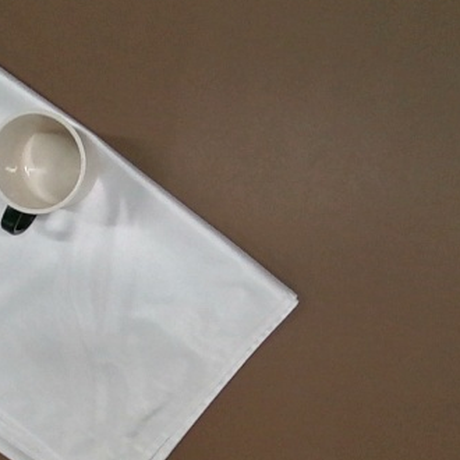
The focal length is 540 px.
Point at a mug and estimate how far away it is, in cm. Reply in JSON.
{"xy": [36, 163], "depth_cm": 58.3}
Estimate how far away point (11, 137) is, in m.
0.557
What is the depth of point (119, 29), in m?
0.560
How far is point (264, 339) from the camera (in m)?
0.603
